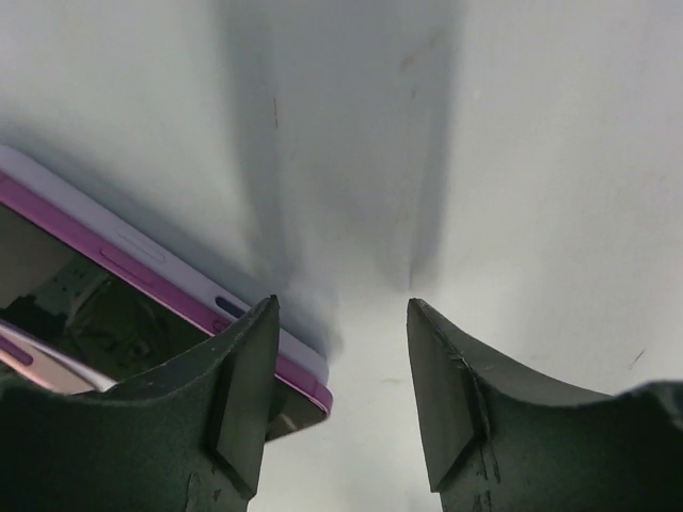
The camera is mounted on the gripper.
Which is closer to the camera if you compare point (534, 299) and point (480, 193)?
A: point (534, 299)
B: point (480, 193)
B: point (480, 193)
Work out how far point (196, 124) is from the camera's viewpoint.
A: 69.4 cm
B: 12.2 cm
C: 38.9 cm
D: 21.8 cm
B: 12.2 cm
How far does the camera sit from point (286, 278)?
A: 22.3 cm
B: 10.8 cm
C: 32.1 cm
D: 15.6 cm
D: 15.6 cm
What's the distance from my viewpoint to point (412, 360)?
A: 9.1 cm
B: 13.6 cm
B: 13.6 cm
